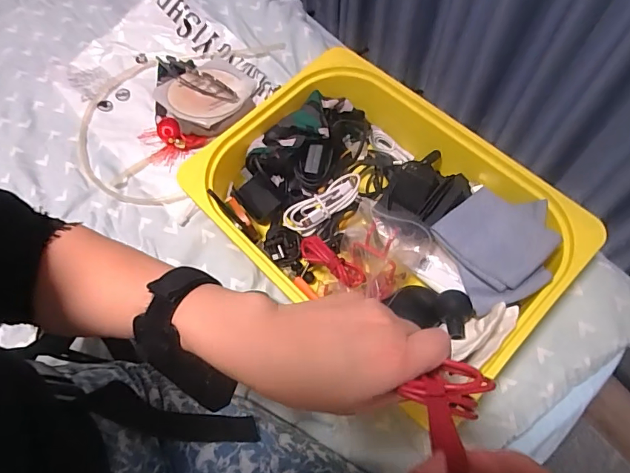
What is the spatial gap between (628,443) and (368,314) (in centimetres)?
116.0

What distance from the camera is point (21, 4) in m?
0.814

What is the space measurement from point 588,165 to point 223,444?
1.030m

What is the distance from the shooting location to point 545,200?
1.651ft

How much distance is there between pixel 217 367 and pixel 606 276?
0.493 metres

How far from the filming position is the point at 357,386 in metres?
0.247

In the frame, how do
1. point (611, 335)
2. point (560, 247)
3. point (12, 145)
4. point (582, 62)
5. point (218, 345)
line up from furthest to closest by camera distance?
point (582, 62), point (12, 145), point (611, 335), point (560, 247), point (218, 345)

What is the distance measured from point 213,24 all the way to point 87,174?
1.084ft

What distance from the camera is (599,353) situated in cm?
50.7

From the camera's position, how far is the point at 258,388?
254mm

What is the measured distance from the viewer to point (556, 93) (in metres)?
1.053

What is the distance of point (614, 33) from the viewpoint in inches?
33.80

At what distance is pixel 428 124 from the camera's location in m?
0.584

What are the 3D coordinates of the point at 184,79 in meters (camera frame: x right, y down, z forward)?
(-0.205, -0.247, 0.689)

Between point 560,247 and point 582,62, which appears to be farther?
point 582,62

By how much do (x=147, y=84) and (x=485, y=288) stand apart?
61.4cm

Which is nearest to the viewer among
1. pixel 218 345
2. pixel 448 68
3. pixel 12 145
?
pixel 218 345

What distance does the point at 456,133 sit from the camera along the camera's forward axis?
55.7cm

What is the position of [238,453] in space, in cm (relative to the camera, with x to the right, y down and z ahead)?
(-7.1, 20.0, 40.4)

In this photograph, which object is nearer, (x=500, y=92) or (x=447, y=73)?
(x=500, y=92)

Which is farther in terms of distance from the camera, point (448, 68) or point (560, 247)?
point (448, 68)

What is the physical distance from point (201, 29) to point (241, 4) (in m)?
0.086

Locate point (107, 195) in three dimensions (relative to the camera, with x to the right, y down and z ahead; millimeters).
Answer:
(-294, -58, 622)
